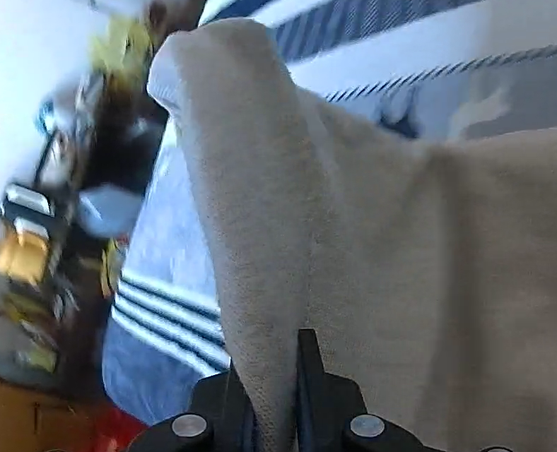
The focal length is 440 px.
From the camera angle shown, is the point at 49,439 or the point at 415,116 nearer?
the point at 415,116

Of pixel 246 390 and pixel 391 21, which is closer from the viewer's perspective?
pixel 246 390

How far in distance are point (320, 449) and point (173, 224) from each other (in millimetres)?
572

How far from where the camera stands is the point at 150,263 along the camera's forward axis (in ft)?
2.104

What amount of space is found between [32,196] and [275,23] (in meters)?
1.112

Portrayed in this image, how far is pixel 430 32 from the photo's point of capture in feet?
1.127

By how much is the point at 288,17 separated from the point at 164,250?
380 millimetres

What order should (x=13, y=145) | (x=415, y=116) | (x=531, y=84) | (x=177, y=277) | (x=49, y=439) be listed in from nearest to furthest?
(x=531, y=84) → (x=415, y=116) → (x=177, y=277) → (x=49, y=439) → (x=13, y=145)

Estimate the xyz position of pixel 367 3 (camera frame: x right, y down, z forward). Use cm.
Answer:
(10.0, -24.7, 42.8)

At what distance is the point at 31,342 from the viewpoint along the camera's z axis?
1.359m

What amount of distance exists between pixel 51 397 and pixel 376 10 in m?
1.479

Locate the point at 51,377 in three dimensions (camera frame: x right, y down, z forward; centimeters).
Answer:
(-82.6, 55.7, 136.1)

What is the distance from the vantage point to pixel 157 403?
0.503m

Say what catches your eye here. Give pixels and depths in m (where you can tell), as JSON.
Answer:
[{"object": "cluttered shelf", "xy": [66, 200], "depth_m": 1.384}, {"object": "garment", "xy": [525, 271]}]

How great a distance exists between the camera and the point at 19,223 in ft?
4.226

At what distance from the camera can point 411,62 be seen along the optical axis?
35.4cm

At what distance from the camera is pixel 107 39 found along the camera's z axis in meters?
1.504

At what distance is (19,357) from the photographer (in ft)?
4.493
